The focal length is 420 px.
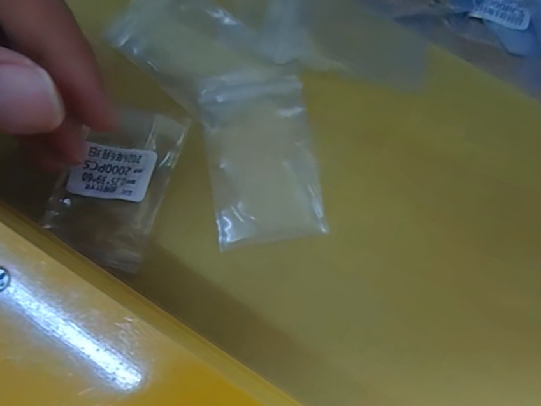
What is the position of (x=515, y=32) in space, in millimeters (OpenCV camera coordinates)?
(100, -70, 174)

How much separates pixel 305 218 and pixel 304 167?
0.061 feet

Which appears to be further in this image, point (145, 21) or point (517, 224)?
point (145, 21)

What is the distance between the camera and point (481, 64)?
0.170 metres

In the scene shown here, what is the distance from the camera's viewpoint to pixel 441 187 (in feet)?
0.502

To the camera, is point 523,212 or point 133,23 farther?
point 133,23

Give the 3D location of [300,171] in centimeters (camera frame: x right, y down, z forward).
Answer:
(1.1, -1.1, 15.4)

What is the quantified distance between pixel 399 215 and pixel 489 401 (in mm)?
68

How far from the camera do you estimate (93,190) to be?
0.154 m

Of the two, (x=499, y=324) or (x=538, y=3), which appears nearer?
(x=499, y=324)

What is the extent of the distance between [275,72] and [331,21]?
3.4 cm

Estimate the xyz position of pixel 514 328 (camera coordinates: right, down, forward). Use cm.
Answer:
(8.3, 4.3, 13.9)

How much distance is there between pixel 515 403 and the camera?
5.17 inches

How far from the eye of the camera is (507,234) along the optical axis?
149 mm

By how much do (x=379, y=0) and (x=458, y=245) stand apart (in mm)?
105

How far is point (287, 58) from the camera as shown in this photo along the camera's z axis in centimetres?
16.4

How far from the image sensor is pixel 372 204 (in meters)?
0.151

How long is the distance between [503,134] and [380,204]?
5.4 cm

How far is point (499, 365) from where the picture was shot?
0.136 metres

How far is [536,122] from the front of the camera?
15.6cm

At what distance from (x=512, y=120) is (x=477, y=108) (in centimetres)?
1.3
